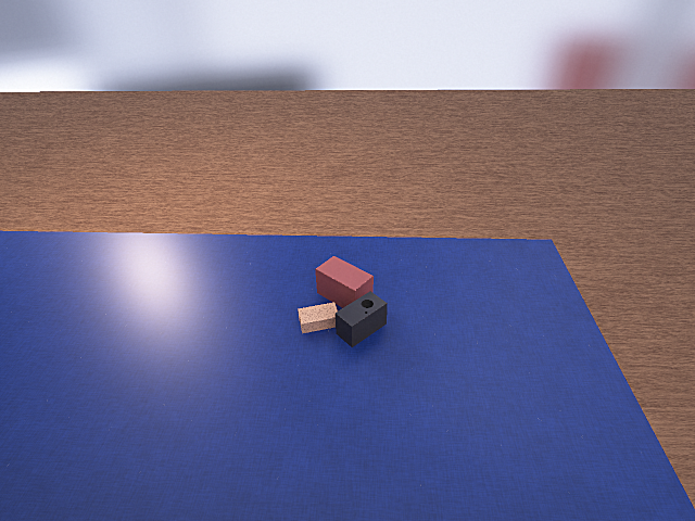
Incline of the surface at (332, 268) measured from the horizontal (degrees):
0
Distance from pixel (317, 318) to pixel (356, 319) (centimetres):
9.0
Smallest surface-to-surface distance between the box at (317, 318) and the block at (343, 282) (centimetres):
1.8
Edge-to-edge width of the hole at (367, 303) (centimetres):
2.4
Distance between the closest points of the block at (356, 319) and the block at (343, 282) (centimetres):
1.2
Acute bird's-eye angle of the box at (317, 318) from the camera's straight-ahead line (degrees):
77
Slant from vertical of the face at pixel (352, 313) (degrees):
90
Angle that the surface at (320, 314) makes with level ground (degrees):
2
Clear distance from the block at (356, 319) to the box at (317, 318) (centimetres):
1.0
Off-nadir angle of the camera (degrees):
52
